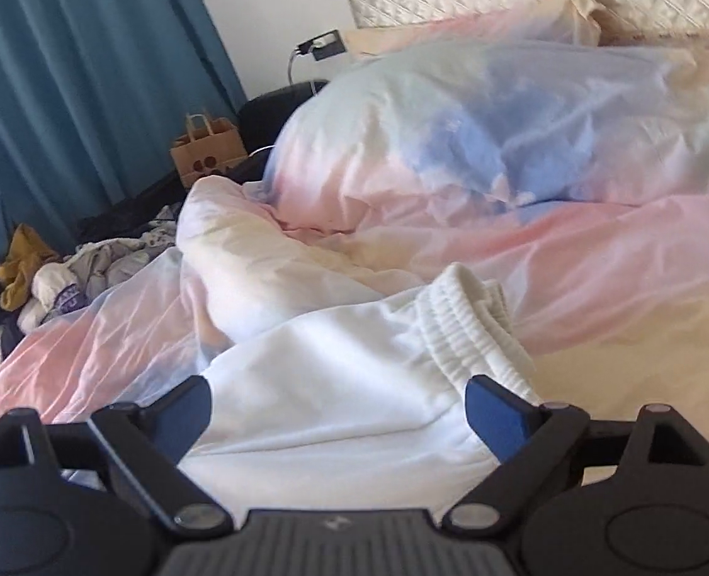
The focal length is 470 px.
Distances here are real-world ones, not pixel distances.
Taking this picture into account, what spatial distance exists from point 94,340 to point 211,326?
10.39 inches

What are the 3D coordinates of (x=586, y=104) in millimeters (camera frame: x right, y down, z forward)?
(311, -241, 536)

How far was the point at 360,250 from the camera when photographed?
0.652 meters

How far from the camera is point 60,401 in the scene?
64.9 centimetres

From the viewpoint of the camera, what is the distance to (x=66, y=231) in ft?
5.237

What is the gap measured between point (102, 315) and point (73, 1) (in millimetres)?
1531

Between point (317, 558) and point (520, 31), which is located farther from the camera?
point (520, 31)

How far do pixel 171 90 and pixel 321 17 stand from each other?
79.8 cm

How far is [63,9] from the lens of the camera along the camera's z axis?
1.380m

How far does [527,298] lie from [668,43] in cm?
59.9

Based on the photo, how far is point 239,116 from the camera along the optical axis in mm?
1853

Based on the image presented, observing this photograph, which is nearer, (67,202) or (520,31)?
(520,31)

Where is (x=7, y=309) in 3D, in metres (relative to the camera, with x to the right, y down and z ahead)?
(-1.101, 0.079, 1.198)

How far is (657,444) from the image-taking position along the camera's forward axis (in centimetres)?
7.7

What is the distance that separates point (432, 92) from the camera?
600mm

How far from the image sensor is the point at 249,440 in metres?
0.349

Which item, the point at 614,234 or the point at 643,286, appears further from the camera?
the point at 614,234
